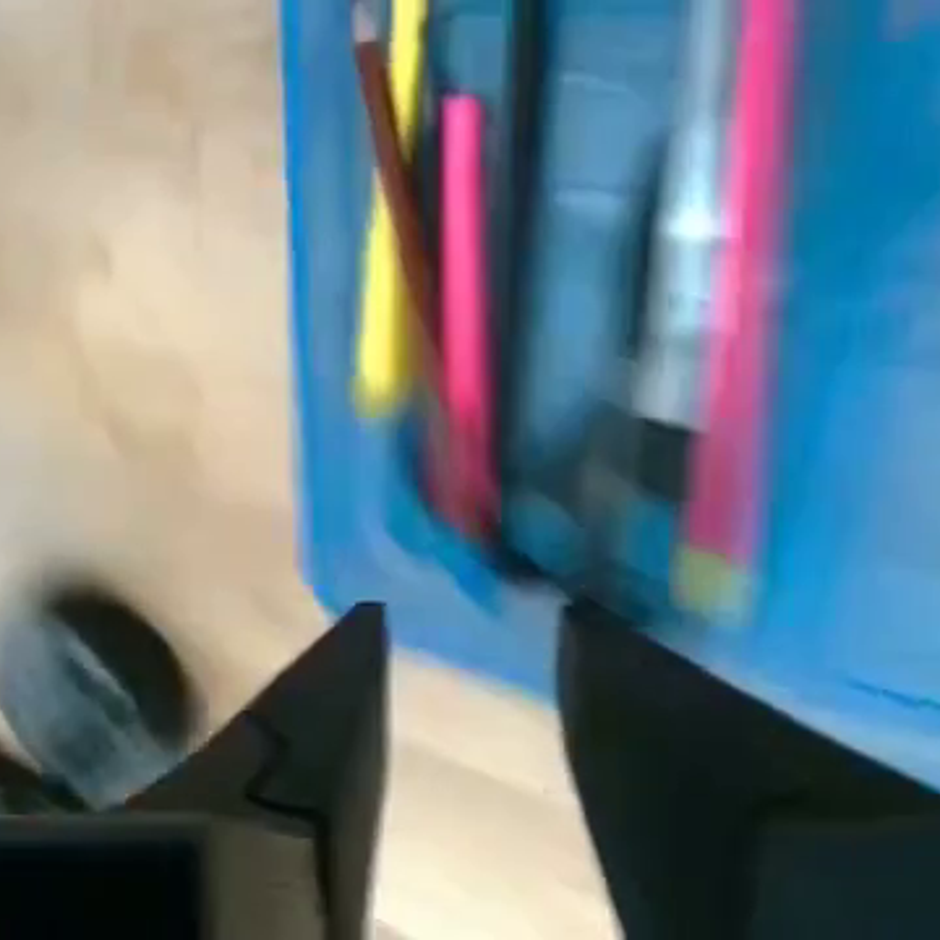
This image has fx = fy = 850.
Q: What's the move from fingertips to the yellow pencil, per gripper axis?
A: left 1.0 cm, then up 1.2 cm, then forward 16.0 cm
Q: Measure how far the pink pen at (466, 338) is from the gripper's fingertips.
A: 14.5 cm
